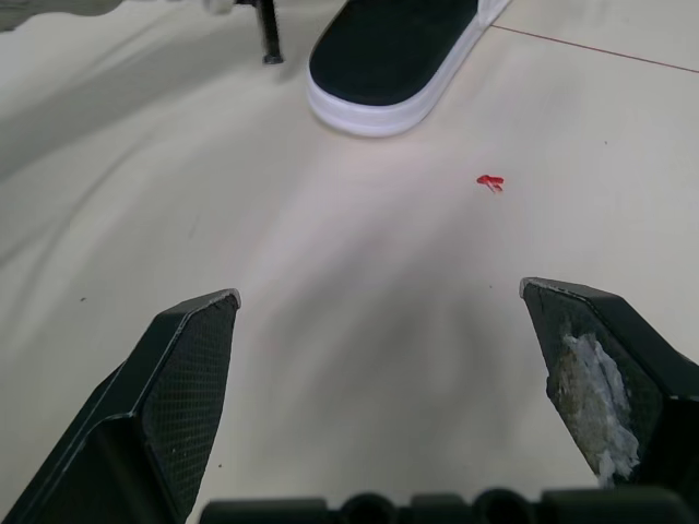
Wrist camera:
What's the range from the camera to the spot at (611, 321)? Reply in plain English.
The range from the camera to the spot at (611, 321) is 7.1 centimeters.
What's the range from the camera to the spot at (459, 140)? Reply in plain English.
The range from the camera to the spot at (459, 140) is 23.5 centimeters.
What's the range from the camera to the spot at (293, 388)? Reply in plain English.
The range from the camera to the spot at (293, 388) is 16.7 centimeters.
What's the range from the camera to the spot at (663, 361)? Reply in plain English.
The range from the camera to the spot at (663, 361) is 6.3 centimeters.
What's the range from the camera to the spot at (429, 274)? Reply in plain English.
The range from the camera to the spot at (429, 274) is 19.0 centimeters.
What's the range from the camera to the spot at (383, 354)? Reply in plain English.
The range from the camera to the spot at (383, 354) is 17.1 centimeters.
